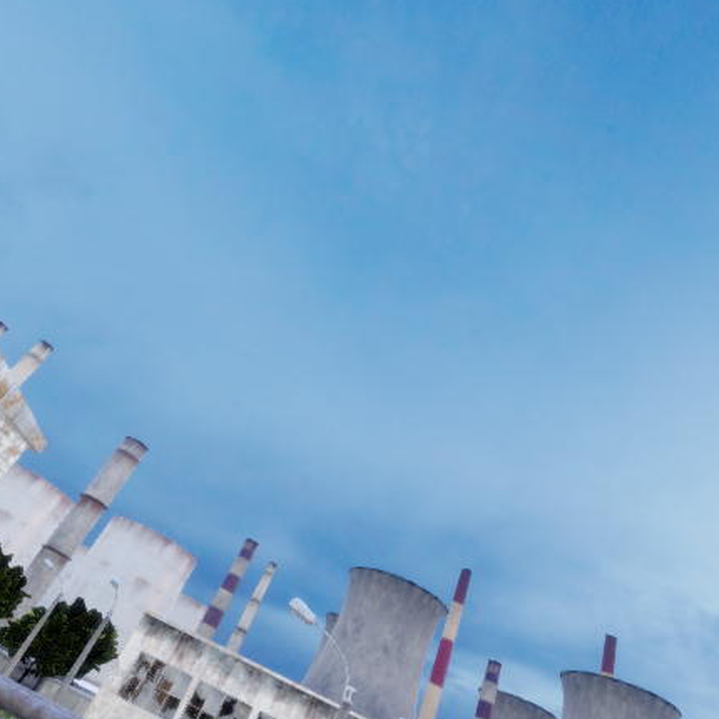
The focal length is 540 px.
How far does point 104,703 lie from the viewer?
30.9m

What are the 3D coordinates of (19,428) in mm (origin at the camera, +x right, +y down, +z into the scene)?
(-9918, 2051, 15364)

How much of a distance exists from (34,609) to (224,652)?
1625 inches

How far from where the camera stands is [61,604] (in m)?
56.9

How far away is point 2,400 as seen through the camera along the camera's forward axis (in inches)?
561

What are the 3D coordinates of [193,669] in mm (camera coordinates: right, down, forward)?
(-10345, 19238, 32516)

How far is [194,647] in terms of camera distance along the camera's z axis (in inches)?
1307

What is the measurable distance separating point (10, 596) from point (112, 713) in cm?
1884

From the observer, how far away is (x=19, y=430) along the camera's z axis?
1551 centimetres

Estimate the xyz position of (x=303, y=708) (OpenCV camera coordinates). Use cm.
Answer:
(-349, 2139, 3223)

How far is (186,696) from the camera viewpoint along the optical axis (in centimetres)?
3168

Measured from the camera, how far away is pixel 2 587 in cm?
4365

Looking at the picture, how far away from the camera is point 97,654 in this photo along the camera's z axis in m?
51.5

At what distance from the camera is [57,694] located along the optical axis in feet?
89.3
